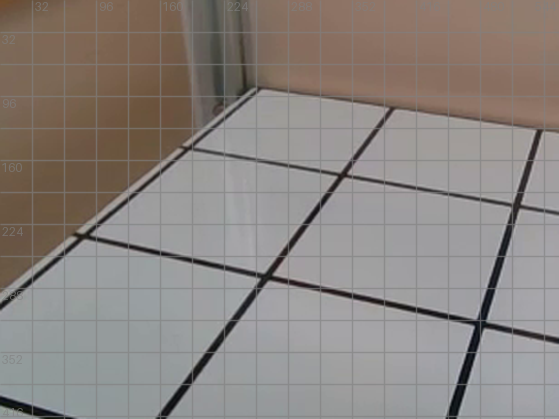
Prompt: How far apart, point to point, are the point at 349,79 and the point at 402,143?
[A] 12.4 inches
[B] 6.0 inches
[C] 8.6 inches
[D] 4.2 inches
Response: [D]

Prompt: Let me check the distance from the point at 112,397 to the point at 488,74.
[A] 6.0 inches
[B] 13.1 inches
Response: [B]

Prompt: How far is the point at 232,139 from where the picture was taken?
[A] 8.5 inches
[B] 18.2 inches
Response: [B]

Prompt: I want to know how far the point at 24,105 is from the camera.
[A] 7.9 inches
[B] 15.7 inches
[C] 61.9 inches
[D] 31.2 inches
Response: [B]

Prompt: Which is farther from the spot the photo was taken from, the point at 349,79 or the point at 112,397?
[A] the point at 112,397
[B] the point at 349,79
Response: [B]

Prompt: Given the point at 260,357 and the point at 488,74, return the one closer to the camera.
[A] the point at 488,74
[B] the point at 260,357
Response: [B]

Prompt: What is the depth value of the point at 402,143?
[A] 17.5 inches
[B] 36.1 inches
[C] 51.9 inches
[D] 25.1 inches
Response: [A]

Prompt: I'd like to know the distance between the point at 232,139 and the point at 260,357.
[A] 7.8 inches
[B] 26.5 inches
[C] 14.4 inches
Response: [A]

